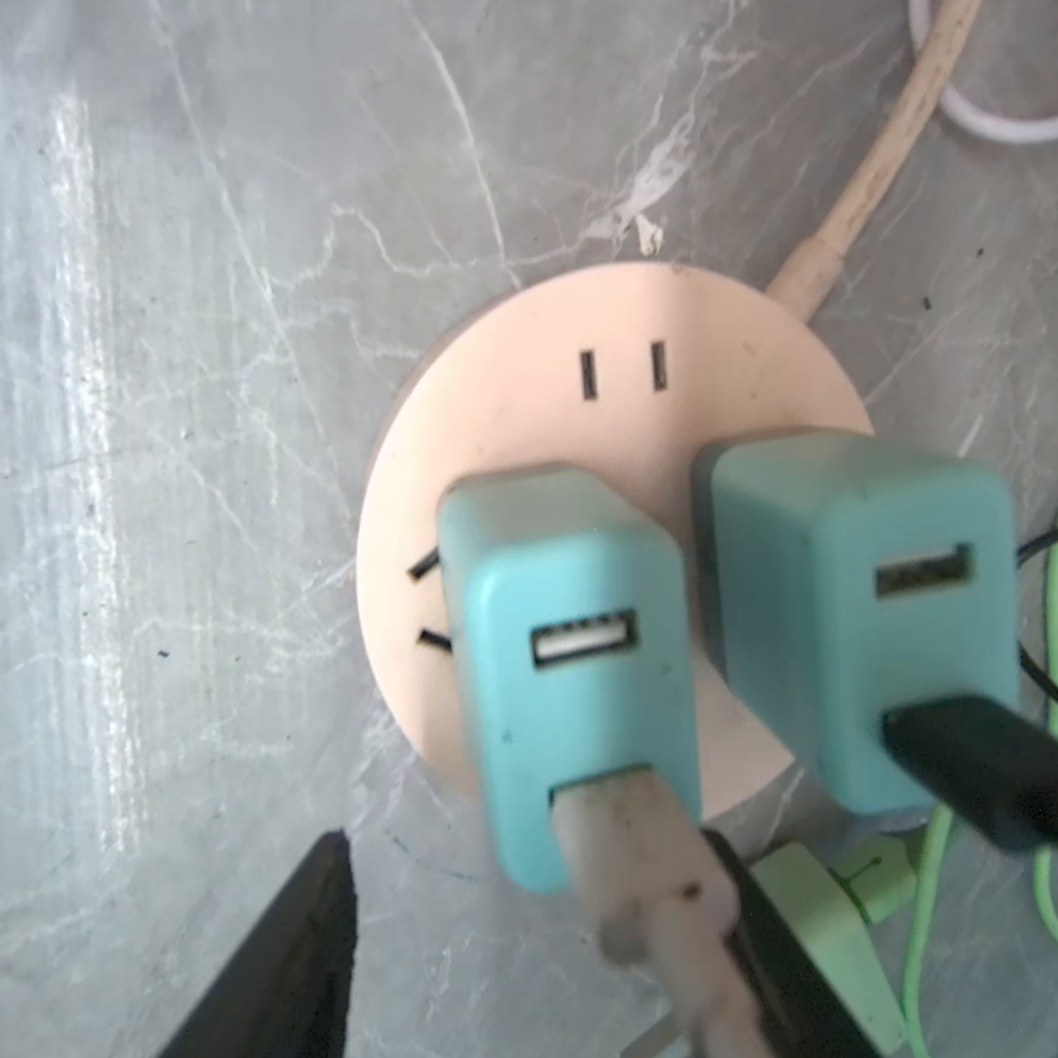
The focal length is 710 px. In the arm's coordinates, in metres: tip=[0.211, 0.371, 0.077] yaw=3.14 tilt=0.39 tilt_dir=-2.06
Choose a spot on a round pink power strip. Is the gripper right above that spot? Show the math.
Round pink power strip: at (517, 366)
Where the gripper would land: (472, 680)
Error right in the picture ≈ 0.003 m
Error up in the picture ≈ 0.063 m
Picture right, in the arm's axes = (cos(yaw), sin(yaw)) = (cos(3.14), sin(3.14)) = (-1.000, 0.002)
Picture up, in the arm's axes = (-sin(yaw), cos(yaw)) = (-0.002, -1.000)
Move = error right × picture right + error up × picture up = 0.003 × (-1.000, 0.002) + 0.063 × (-0.002, -1.000) = (-0.003, -0.063) m
Goal = tip + move = (0.211, 0.371) + (-0.003, -0.063) = (0.208, 0.308) m
Distance to move = √((-0.003)² + (-0.063)²) = 0.063 m
Lined up (within 0.02 m)? 0.063 ≥ 0.02, so no
